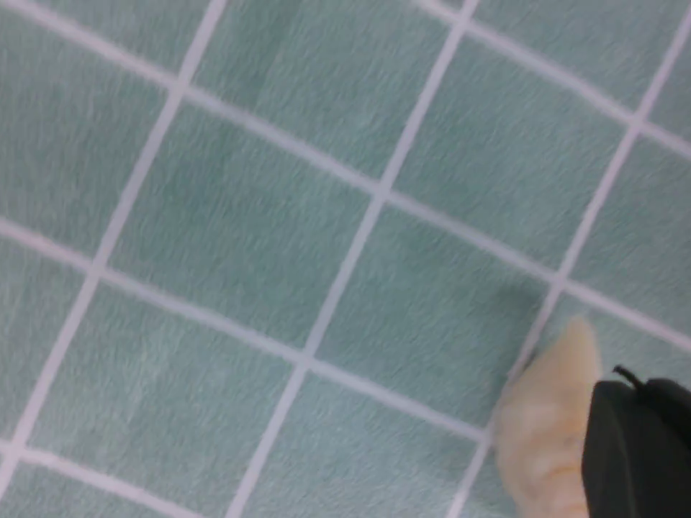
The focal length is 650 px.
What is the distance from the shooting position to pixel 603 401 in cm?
10.6

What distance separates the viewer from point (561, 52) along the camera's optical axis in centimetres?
14.6

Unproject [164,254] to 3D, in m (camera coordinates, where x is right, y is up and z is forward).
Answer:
(-0.038, 0.001, 0.140)

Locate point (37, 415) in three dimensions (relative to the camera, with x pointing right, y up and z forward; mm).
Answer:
(-64, -33, 140)

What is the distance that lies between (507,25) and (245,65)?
0.191 feet

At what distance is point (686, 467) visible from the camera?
8.6 centimetres

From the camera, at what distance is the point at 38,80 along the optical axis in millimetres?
135

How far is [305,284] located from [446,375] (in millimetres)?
39

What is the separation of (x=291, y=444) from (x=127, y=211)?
62 mm

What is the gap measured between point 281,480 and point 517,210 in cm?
8.1

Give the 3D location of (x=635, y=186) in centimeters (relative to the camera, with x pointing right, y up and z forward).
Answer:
(6.9, 1.7, 15.1)

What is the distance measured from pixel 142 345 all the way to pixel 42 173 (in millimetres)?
41

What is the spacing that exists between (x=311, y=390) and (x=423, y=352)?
2.7 cm

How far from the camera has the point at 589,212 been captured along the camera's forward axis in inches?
5.90

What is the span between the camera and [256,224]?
0.142 meters

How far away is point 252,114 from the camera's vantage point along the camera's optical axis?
14.0 cm

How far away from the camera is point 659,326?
0.154 m

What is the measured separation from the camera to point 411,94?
5.64 inches
